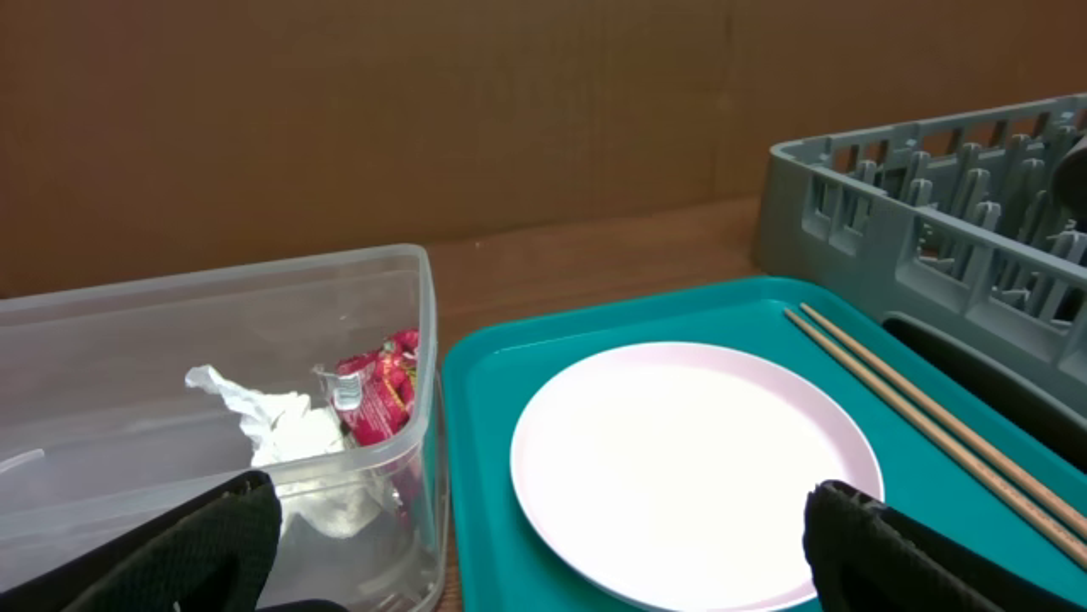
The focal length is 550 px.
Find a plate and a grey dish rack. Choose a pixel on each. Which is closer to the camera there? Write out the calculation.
Plate: at (681, 441), depth ~ 31.4 cm
Grey dish rack: at (914, 220), depth ~ 34.6 cm
Depths: 31.4 < 34.6
Answer: plate
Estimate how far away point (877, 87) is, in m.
0.619
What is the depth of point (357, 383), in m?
0.313
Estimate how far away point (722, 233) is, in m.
0.572
